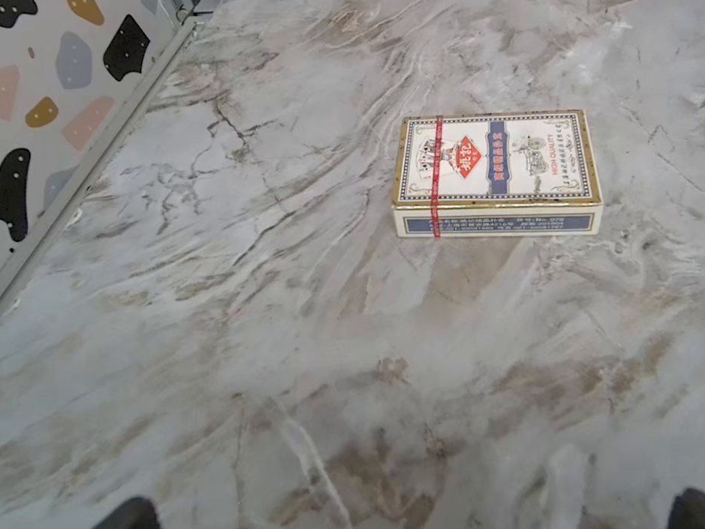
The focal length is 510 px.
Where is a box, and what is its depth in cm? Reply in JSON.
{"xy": [491, 174], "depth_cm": 22.6}
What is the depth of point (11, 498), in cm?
18.5
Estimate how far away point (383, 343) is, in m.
0.202
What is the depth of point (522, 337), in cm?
19.6
